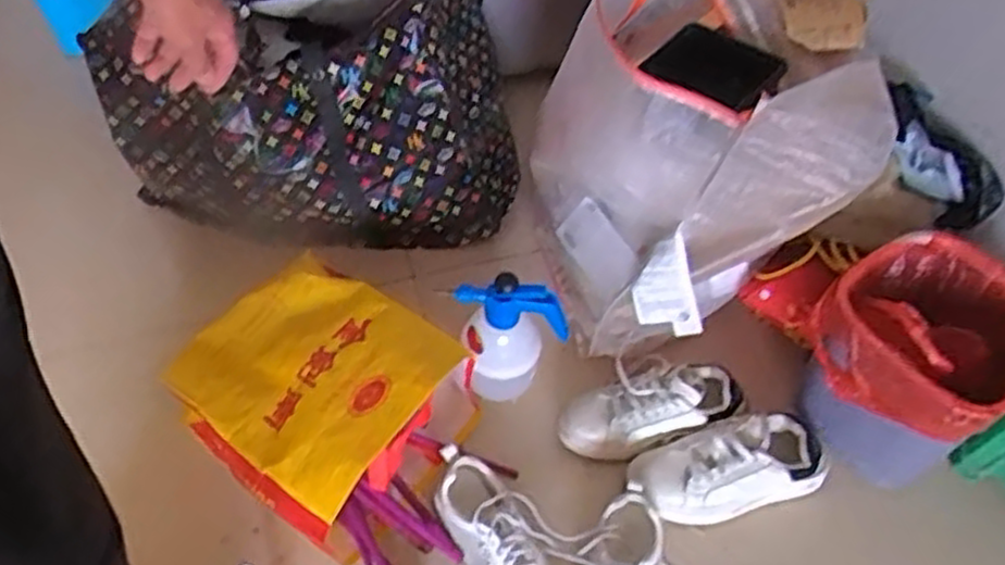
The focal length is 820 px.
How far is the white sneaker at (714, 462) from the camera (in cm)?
114.4
